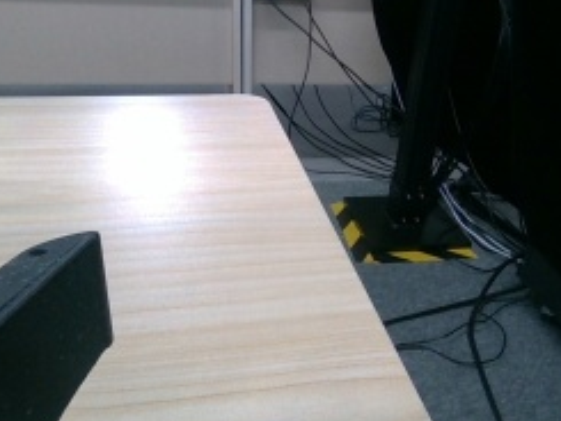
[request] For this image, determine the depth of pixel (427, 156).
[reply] ~47.5in
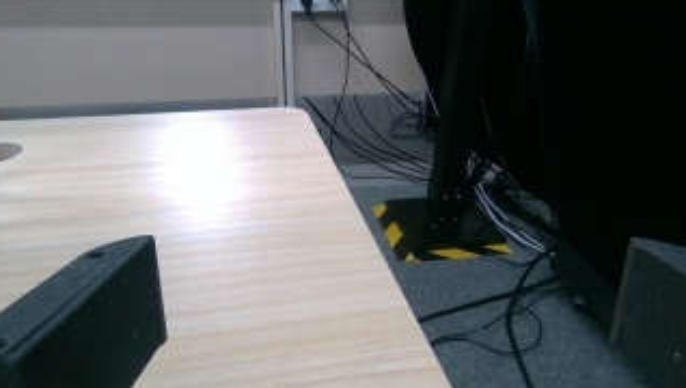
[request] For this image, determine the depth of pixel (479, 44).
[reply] ~43.4in
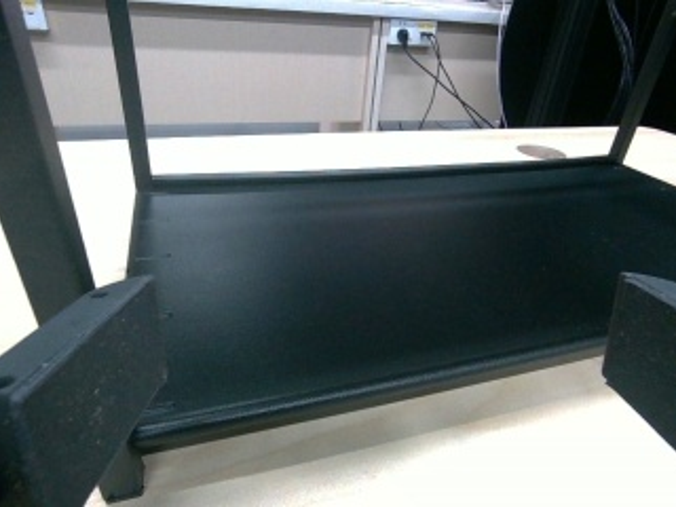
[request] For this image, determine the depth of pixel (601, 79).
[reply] ~49.6in
